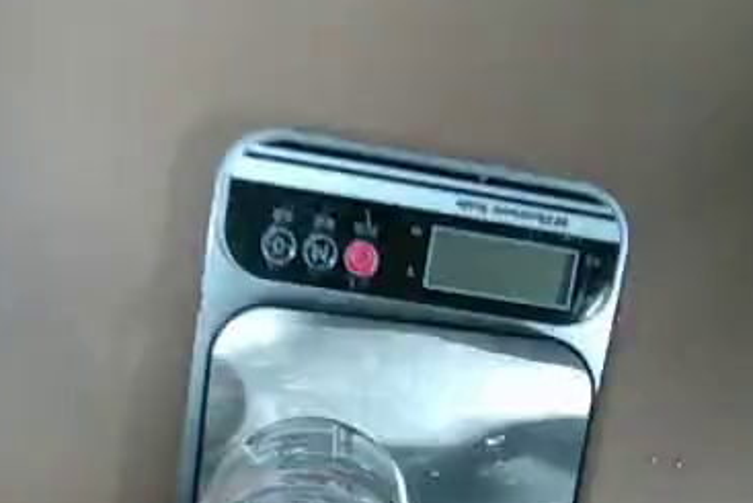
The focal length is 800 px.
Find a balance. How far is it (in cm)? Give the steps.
Position in the image: (419, 300)
Endpoints: (193, 361), (587, 439)
Span in the image = sqrt((587 - 193)^2 + (439 - 361)^2) = 402 px
Actual span: about 14.6 cm
Distance = focal length * actual span / span in the image = 800 * 14.6 / 402 = 29.1 cm
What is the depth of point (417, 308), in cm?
29.0
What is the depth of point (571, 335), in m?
0.296
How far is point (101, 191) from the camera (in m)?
0.285
